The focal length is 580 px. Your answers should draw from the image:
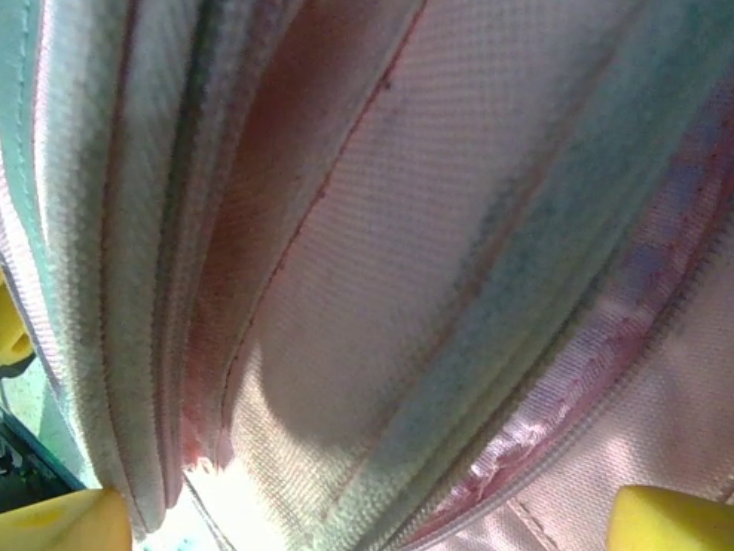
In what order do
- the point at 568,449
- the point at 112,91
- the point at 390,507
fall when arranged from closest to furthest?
the point at 112,91
the point at 390,507
the point at 568,449

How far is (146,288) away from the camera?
0.080 m

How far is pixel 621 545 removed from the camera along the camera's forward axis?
0.089 metres

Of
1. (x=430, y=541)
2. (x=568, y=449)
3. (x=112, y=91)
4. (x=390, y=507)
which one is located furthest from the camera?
(x=430, y=541)

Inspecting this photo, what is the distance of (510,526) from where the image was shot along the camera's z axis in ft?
0.387

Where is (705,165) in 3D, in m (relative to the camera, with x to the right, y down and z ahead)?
(0.051, -0.016, 0.088)

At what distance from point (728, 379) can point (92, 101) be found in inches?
3.93

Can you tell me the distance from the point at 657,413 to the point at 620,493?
0.058ft

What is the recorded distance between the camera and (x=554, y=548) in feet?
0.373

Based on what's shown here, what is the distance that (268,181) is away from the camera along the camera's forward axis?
0.330 feet

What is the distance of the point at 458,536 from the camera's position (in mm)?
125

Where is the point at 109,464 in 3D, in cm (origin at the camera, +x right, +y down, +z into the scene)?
(-4.3, 3.2, 9.5)

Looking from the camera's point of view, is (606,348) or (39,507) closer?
(39,507)

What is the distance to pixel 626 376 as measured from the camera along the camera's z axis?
0.329 feet

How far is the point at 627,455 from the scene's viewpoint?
0.337ft

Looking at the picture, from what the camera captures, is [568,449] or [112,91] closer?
[112,91]

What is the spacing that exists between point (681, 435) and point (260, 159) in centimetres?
8.6

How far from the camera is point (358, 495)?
8.9cm

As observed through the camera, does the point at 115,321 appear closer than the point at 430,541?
Yes

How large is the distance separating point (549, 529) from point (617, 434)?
2.6 cm

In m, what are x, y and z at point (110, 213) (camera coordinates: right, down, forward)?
(-0.032, -0.008, 0.072)

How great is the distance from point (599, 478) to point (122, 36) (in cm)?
10.4

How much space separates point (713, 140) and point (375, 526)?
77 mm
